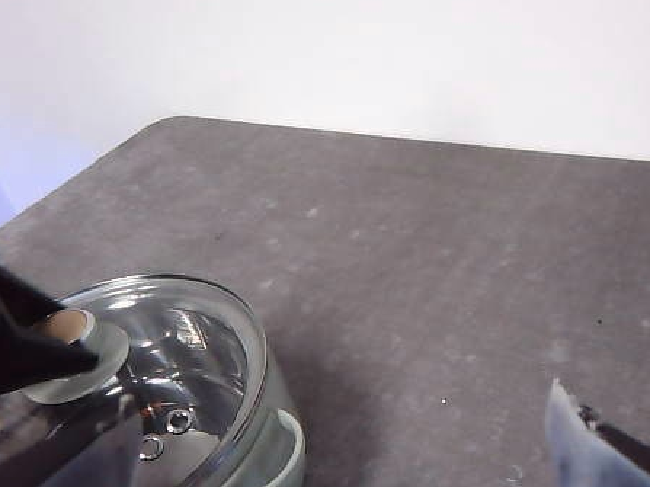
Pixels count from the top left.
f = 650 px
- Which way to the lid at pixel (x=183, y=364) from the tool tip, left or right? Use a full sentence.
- With the gripper as reference, the lid at pixel (x=183, y=364) sits to the left.
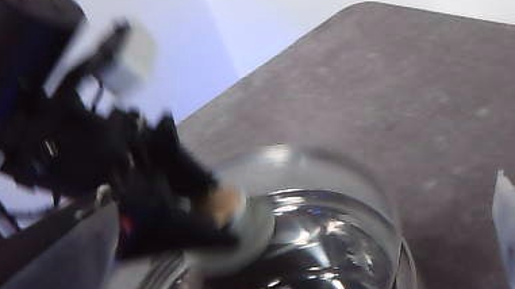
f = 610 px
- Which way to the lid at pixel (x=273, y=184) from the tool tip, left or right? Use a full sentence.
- With the gripper as reference, the lid at pixel (x=273, y=184) sits to the left.
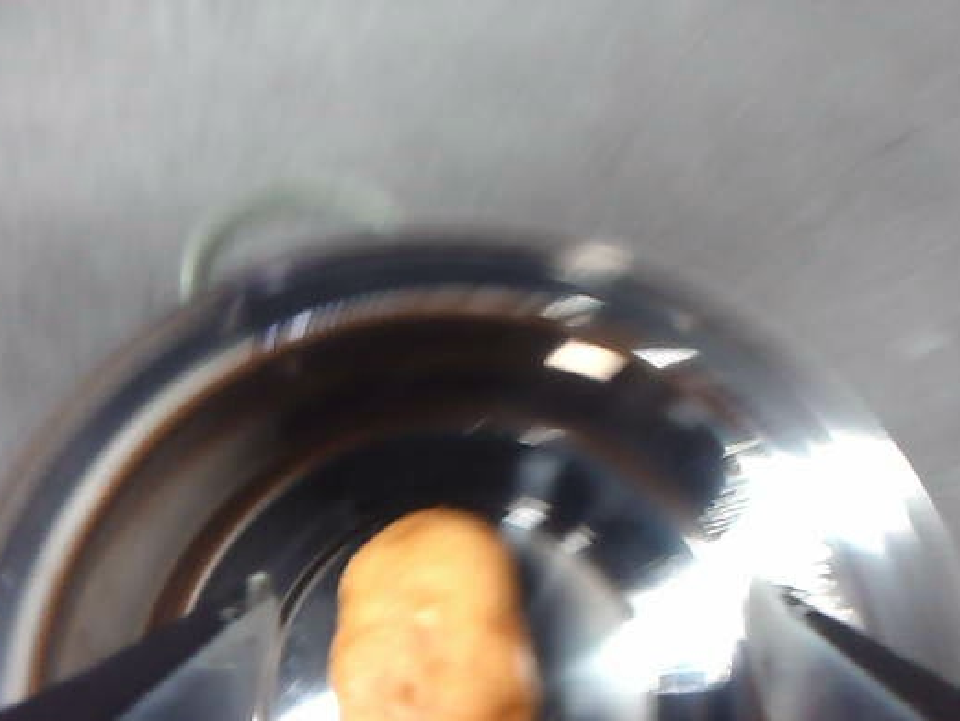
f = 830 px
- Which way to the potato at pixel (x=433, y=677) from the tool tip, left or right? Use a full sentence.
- With the gripper as reference, the potato at pixel (x=433, y=677) sits to the left.
